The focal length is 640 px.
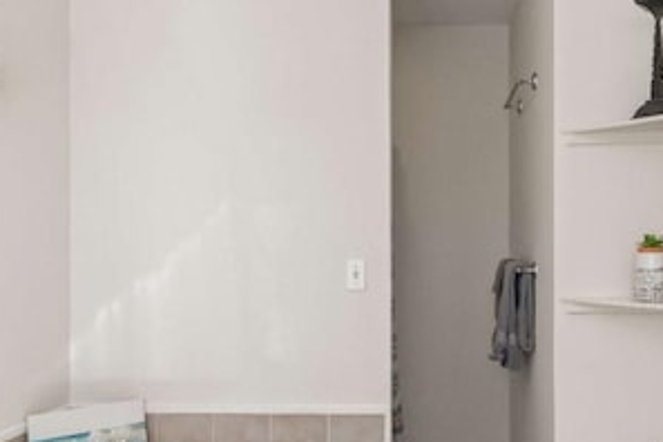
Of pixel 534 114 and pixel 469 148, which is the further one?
pixel 469 148

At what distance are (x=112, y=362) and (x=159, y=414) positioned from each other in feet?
0.81

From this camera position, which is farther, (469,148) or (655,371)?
(469,148)

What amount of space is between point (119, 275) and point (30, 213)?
353 mm

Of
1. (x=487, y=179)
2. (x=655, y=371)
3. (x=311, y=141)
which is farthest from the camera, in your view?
(x=487, y=179)

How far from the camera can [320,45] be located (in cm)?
232

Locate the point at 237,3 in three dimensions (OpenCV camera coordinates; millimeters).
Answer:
(-315, -766, 2372)

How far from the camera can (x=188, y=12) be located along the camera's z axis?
239cm

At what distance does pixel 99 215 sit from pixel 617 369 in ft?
6.13

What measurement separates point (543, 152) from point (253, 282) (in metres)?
1.16

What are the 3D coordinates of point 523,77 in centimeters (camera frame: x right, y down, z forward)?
(92, -68, 297)

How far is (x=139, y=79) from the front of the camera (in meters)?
2.41

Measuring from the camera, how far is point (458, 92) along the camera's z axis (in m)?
3.53

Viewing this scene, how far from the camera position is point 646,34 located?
6.64 feet

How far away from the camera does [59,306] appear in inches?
91.2

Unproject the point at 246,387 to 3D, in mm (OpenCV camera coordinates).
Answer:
(-289, 595, 2296)

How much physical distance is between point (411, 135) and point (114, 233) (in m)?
1.77

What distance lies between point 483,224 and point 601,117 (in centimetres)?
147

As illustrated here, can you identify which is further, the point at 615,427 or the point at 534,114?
the point at 534,114

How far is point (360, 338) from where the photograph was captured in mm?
2253

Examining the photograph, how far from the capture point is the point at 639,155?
1.99 m

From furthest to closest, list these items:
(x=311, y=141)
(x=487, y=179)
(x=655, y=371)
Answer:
(x=487, y=179), (x=311, y=141), (x=655, y=371)

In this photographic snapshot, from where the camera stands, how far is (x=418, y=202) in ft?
11.6
